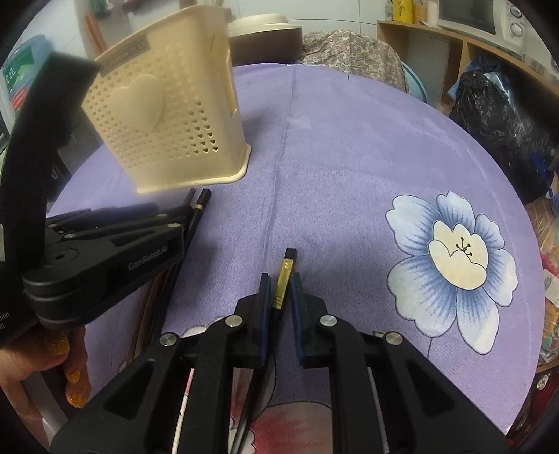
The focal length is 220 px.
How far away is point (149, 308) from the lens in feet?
0.40

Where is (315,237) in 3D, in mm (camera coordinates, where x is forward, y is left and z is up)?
(145, -25, -8)

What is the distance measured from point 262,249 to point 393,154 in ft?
0.53

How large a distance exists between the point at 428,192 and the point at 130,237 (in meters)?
0.21

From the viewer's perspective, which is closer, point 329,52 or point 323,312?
point 323,312

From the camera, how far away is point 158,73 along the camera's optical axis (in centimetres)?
10.2

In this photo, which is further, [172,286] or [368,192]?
[368,192]

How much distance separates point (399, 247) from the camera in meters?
0.13

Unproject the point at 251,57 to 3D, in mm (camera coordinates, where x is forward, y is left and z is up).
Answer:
(510, 88, 523)

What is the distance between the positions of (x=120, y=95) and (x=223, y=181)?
125 millimetres

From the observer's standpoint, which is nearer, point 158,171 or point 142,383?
point 142,383

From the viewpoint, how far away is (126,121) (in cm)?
12.9

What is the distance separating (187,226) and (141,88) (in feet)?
0.38

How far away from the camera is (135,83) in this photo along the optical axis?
0.10 metres

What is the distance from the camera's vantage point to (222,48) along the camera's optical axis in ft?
0.39

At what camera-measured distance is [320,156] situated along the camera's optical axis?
19.7cm

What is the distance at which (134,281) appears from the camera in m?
0.07

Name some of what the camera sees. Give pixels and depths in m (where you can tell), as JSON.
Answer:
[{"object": "black gold-banded chopstick", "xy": [285, 279]}, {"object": "purple floral tablecloth", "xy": [349, 147], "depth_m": 0.202}]
